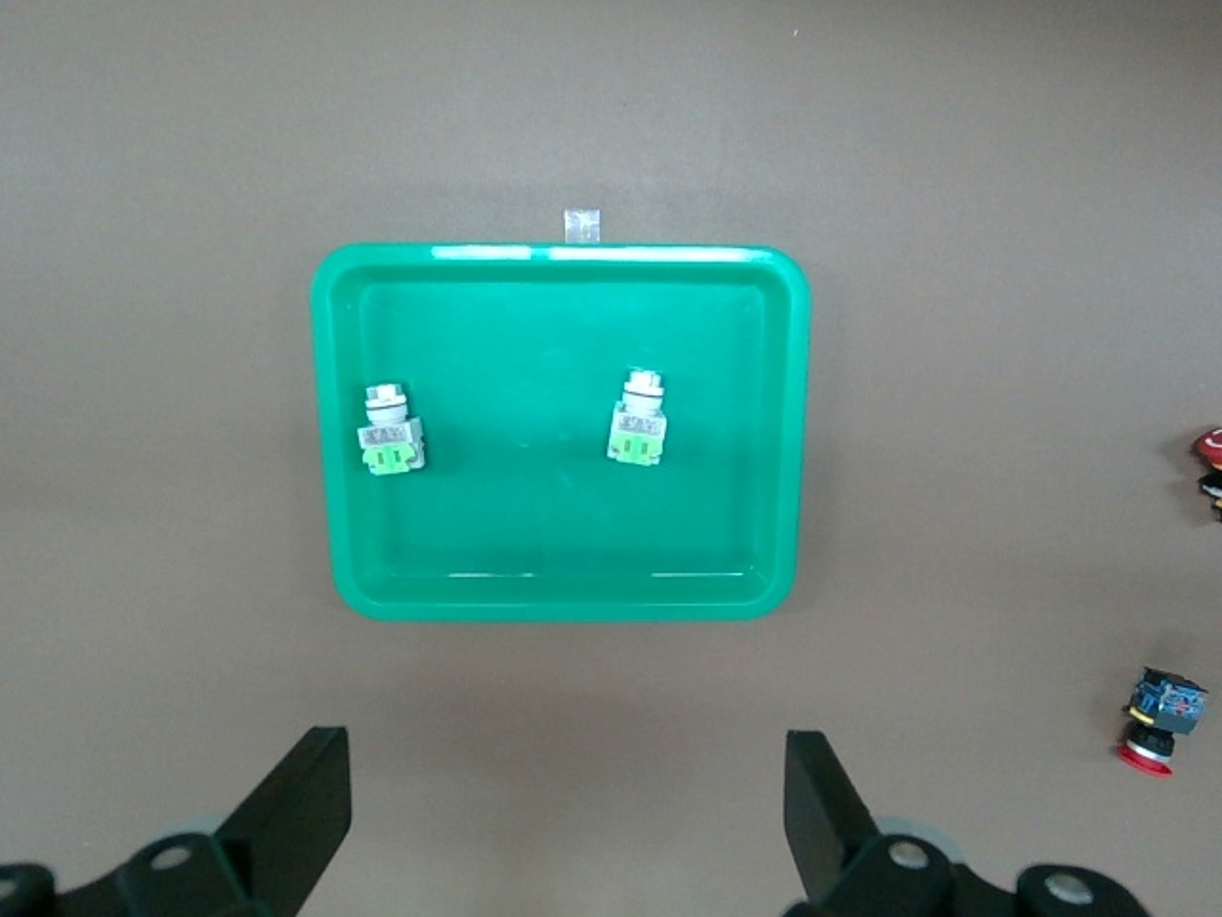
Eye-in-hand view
Question: Would you mind estimating how wide the green tray is? No need to be exact.
Answer: 33cm.

